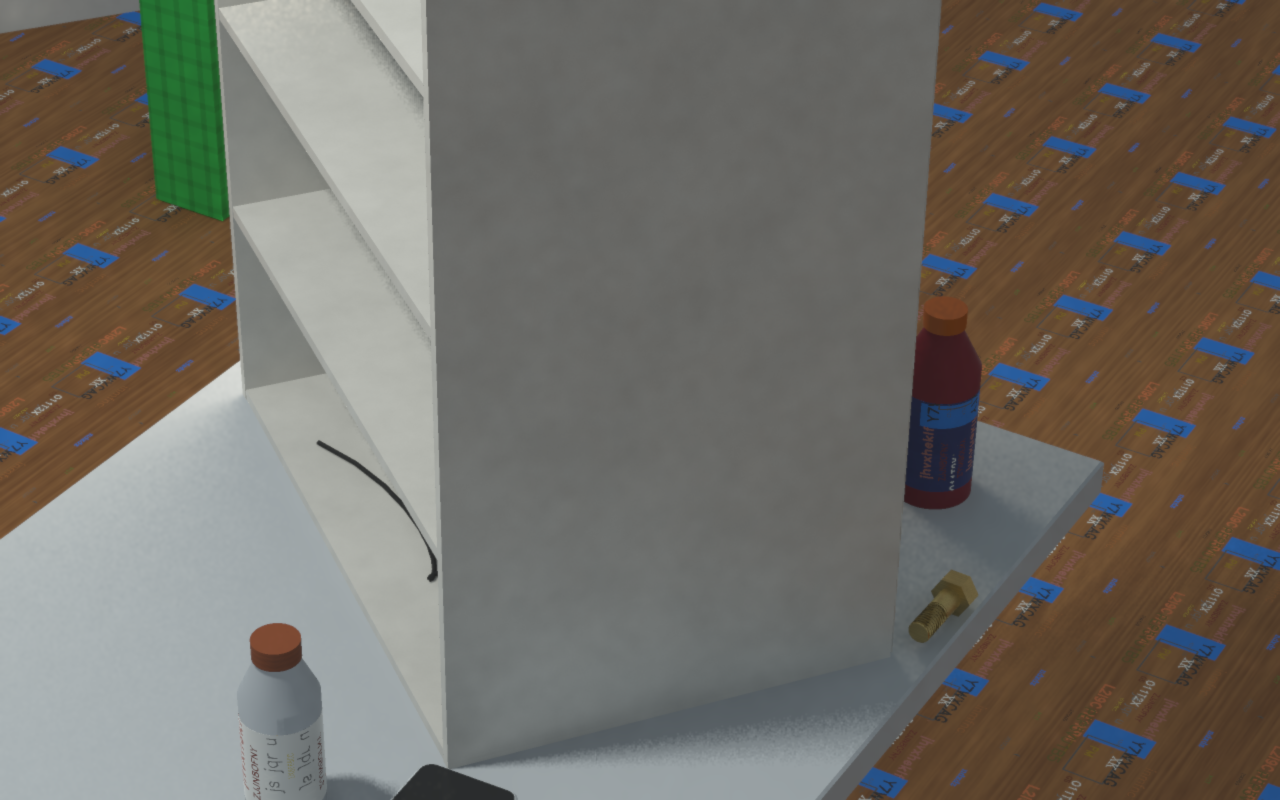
How much extra depth does the spot at (140,154) have over the bolt at pixel (943,605)?
1.8 m
Estimate depth: the bottle at pixel (281,720).
1.7 m
The spot at (455,140) and the spot at (959,670): how much farther off is the second one?
1.3 m
Identify the one closer to the camera: the spot at (736,41) or the spot at (1173,133).
the spot at (736,41)
Tell me which of the spot at (464,681) and the spot at (1179,269) sits nearer to the lens.
the spot at (464,681)
In the actual world, the bolt at pixel (943,605) is how far from the bottle at pixel (281,720)?
0.5 m
